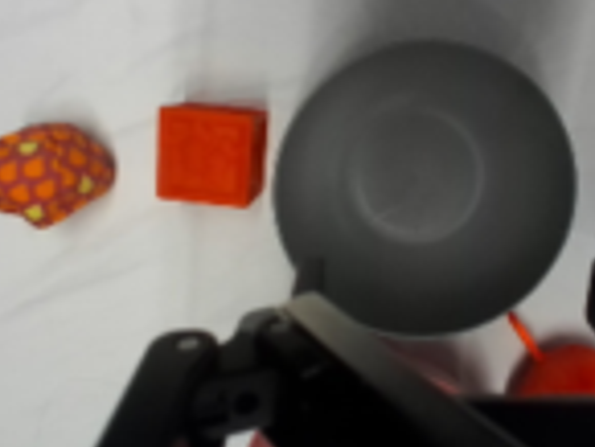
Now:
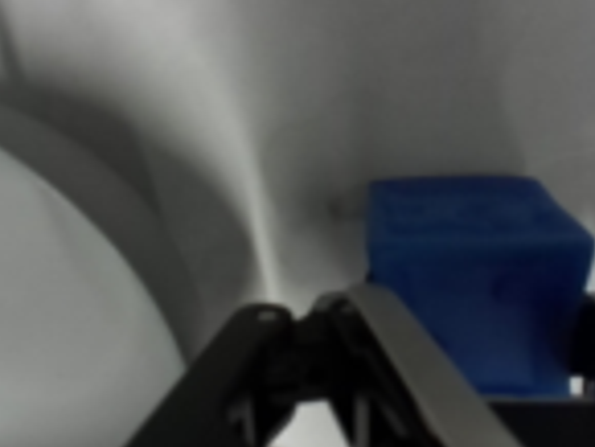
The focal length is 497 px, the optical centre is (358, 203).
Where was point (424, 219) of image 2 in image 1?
out of view
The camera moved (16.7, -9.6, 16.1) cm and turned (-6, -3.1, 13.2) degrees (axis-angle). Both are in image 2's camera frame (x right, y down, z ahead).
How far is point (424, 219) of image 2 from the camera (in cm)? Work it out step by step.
Same point in image 1: out of view, so can't triangulate
Depth ≈ 12.6 cm
